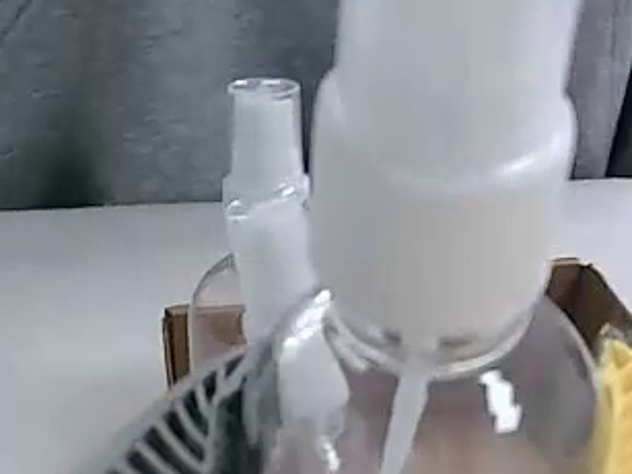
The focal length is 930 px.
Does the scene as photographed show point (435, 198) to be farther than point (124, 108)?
No

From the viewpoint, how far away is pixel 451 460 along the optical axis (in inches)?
3.92

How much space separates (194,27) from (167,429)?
319mm

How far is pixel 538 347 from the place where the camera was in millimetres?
103

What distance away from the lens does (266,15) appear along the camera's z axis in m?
0.41

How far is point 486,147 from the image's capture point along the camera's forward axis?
78 mm

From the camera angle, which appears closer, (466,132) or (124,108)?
(466,132)

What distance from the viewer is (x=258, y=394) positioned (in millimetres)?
113

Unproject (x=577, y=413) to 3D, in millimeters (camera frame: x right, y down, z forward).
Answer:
(30, 20, 105)

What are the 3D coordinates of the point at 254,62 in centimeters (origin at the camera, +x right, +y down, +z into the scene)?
(-2.8, -8.0, 42.5)

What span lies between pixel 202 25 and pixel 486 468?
1.107 ft

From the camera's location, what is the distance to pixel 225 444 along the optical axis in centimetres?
11.4

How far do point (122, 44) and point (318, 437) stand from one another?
0.33m

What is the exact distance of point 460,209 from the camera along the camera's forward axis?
81mm

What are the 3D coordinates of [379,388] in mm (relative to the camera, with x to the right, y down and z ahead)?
(7, 16, 98)

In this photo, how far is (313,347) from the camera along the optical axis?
0.10 m

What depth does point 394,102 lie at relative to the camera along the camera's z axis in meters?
0.08

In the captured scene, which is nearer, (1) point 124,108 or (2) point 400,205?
(2) point 400,205

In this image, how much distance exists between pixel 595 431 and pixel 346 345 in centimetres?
3.2
